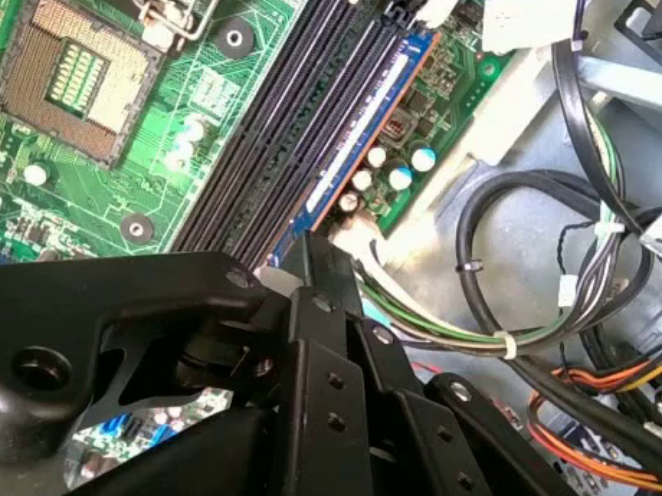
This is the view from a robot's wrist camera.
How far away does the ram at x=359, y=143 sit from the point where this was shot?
approximately 172 mm
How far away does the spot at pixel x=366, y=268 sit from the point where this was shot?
approximately 187 mm
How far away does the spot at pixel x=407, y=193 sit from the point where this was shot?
approximately 211 mm
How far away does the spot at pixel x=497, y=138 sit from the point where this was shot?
approximately 212 mm
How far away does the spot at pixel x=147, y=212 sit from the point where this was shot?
approximately 203 mm
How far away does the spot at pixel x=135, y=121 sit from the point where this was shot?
approximately 189 mm
